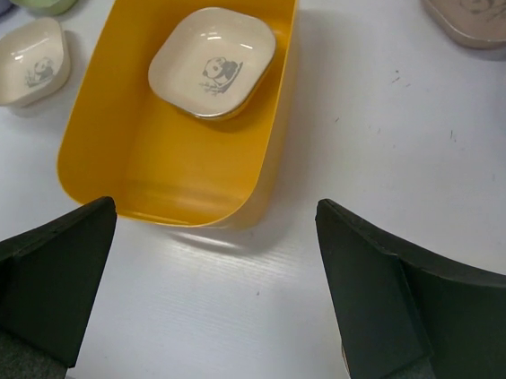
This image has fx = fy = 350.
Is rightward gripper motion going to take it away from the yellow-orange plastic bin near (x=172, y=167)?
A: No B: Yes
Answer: B: Yes
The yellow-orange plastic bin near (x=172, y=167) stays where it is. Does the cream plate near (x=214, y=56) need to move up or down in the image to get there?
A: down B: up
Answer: A: down
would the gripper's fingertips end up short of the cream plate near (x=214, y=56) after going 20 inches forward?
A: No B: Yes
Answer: A: No
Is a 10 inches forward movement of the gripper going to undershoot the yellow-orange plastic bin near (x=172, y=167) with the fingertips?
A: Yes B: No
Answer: B: No
